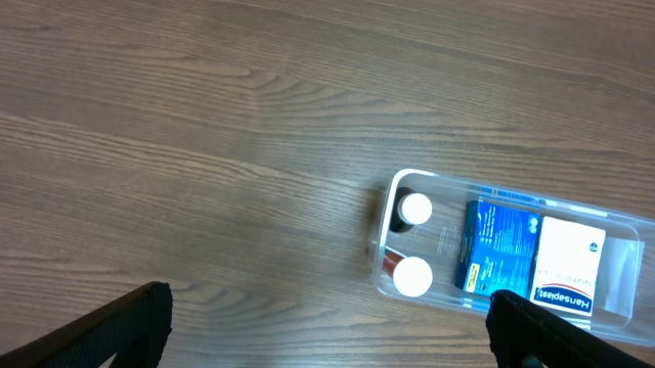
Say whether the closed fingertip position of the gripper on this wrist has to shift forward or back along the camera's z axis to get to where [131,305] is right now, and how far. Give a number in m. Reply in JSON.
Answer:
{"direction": "back", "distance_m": 0.018}

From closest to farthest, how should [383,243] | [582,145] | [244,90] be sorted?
[383,243] < [244,90] < [582,145]

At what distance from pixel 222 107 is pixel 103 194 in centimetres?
18.2

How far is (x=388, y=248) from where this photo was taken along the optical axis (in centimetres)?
37.2

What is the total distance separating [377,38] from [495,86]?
179 millimetres

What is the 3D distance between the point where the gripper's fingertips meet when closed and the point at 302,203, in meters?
0.33

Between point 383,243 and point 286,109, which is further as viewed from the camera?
point 286,109

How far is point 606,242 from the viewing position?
454 mm

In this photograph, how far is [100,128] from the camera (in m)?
0.42

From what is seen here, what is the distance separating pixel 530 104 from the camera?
0.46m

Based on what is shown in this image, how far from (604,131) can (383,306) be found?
1.313ft

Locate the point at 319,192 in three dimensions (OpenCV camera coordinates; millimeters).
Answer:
(-12, 10, 430)

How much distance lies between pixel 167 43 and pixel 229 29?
0.273ft

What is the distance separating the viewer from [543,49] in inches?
18.60

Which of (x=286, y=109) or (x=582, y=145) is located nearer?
(x=286, y=109)

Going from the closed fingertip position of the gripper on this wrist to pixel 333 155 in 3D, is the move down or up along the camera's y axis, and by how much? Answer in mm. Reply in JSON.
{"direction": "up", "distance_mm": 72}

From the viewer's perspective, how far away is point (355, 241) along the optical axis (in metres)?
0.43

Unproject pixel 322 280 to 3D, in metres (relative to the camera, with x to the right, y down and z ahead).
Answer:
(-0.008, 0.121, 0.421)

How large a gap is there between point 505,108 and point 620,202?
210mm

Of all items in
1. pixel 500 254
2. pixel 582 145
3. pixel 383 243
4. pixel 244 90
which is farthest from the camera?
pixel 582 145

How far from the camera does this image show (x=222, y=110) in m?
0.43

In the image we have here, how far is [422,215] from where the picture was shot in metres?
0.32

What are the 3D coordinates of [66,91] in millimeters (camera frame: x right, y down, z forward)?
(-334, -119, 417)

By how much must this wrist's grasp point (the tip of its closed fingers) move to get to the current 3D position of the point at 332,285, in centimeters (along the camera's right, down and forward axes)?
(0.5, 9.4, 32.6)

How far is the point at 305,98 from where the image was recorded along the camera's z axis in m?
0.44

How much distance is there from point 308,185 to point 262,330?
0.19 meters

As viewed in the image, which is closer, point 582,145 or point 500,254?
point 500,254
